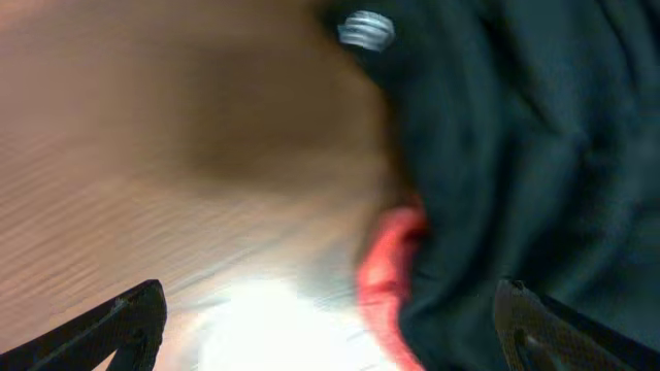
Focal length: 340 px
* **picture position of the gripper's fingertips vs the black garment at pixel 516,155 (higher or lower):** lower
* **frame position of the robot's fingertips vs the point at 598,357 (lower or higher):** higher
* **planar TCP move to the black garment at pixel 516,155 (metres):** right 0.106, then up 0.008
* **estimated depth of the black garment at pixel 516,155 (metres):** 0.188
